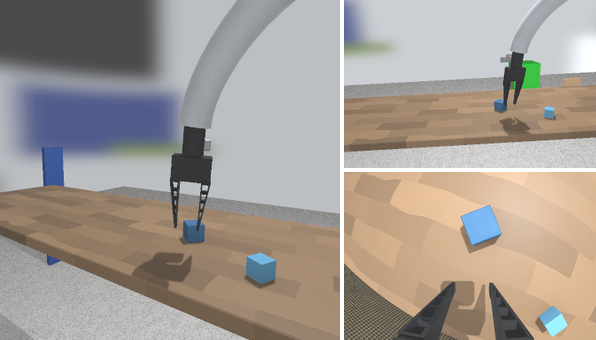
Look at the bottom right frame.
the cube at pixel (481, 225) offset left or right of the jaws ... right 12 mm
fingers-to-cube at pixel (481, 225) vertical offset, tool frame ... up 80 mm
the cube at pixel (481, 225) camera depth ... 180 mm
